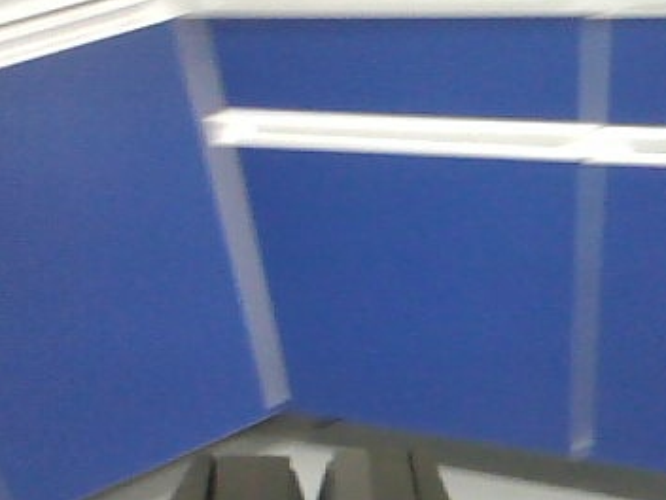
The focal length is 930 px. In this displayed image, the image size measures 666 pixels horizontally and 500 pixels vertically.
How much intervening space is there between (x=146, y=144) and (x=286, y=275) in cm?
22.8

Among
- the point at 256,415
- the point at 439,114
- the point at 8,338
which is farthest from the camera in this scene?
the point at 256,415

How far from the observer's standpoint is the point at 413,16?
2.816 ft

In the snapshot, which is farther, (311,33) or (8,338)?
(8,338)

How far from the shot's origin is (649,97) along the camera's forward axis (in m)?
0.84

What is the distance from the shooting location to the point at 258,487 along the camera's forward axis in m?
0.11

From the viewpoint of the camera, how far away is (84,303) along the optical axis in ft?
3.34

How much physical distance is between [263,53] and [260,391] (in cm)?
45.8

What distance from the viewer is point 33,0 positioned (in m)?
0.85

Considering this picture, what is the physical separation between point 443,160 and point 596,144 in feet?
0.48

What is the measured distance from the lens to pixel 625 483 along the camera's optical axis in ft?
3.75

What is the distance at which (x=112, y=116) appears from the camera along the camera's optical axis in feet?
3.07

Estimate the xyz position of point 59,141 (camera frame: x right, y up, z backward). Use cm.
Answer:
(-26.9, 10.7, -92.2)

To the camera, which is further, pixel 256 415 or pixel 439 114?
pixel 256 415

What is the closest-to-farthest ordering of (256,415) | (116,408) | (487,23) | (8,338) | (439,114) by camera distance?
(487,23) → (439,114) → (8,338) → (116,408) → (256,415)

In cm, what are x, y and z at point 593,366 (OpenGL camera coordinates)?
(28.4, -12.7, -102.1)

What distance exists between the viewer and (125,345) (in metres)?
1.07

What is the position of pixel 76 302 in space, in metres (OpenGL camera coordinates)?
(-0.279, -0.057, -1.013)

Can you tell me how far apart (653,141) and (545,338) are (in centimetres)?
25.9

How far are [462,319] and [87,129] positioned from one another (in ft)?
1.47

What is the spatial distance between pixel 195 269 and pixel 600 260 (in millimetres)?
440

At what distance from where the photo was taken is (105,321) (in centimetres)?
103.8

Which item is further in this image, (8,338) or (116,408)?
(116,408)
